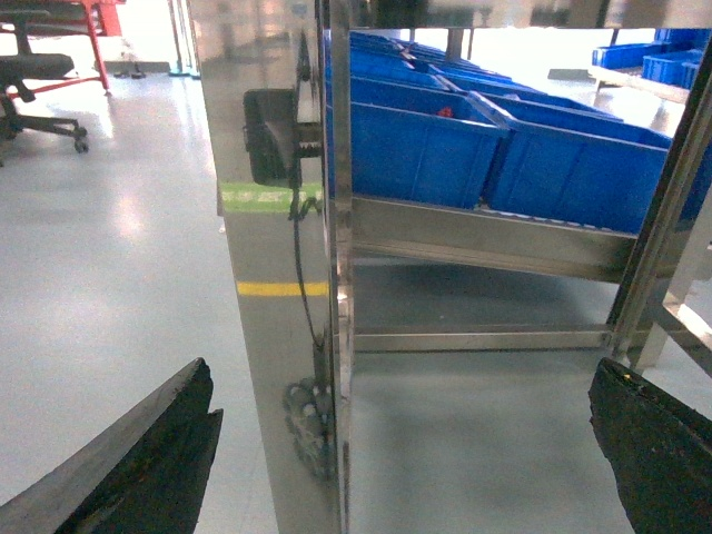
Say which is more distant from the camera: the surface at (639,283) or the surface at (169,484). the surface at (639,283)
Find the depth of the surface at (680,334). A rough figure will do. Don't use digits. twenty-nine inches
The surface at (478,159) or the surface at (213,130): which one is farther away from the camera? the surface at (478,159)
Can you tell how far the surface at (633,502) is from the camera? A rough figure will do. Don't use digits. three inches
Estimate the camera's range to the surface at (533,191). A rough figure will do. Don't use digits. thirty-four inches
